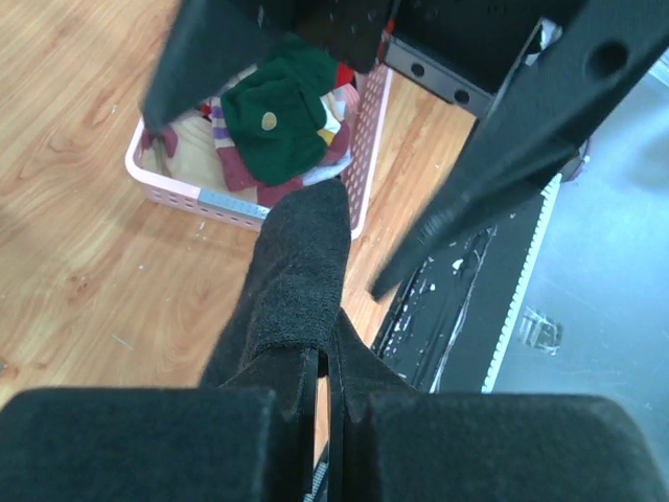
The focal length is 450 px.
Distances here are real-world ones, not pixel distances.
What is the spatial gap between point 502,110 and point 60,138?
452 mm

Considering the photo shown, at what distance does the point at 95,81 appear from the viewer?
18.11 inches

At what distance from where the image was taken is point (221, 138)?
0.414 m

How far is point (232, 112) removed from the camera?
0.394 meters

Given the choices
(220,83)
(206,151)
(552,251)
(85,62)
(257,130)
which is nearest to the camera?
(220,83)

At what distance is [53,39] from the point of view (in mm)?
458

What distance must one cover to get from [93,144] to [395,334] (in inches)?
14.26

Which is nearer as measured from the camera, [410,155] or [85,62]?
[85,62]

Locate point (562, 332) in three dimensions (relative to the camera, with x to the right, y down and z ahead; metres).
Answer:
(0.275, 0.097, 0.542)

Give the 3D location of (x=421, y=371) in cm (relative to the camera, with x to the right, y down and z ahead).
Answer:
(9.2, 12.8, 47.7)

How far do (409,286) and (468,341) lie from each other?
0.090 m

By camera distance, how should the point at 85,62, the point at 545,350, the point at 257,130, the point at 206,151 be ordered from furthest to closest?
the point at 545,350 > the point at 85,62 > the point at 206,151 > the point at 257,130

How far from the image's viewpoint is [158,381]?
0.402 metres

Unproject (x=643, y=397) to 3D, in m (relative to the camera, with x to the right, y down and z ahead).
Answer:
(0.380, 0.181, 0.552)

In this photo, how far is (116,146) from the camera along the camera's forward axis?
1.469 ft

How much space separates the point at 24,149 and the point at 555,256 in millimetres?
601

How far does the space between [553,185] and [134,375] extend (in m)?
0.549

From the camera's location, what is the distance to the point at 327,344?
10.3cm

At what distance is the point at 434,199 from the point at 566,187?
1.876ft

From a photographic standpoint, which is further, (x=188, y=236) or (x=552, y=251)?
(x=552, y=251)

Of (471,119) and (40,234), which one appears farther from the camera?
(471,119)

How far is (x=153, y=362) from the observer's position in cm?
40.5

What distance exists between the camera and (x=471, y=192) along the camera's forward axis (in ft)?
0.378
